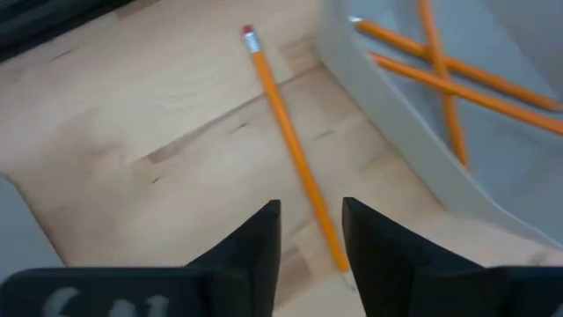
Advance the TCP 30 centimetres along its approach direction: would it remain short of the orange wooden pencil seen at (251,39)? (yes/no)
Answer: no
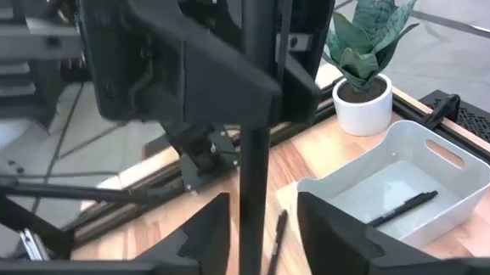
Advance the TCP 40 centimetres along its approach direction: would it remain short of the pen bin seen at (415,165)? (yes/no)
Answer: no
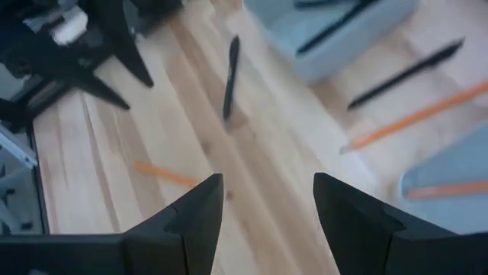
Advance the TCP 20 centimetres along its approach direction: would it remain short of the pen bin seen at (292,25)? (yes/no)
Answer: yes
